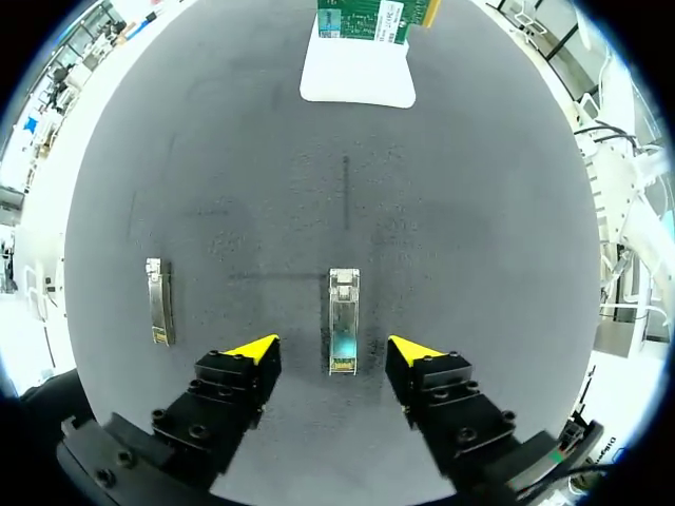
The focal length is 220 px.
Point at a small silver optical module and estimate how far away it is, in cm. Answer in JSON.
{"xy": [345, 322], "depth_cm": 11.2}
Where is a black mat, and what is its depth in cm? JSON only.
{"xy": [348, 190], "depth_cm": 11.9}
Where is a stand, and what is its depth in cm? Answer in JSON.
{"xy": [358, 77], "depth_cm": 12.0}
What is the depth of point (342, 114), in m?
0.123
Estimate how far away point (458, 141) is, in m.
0.125
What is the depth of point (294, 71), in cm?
12.6
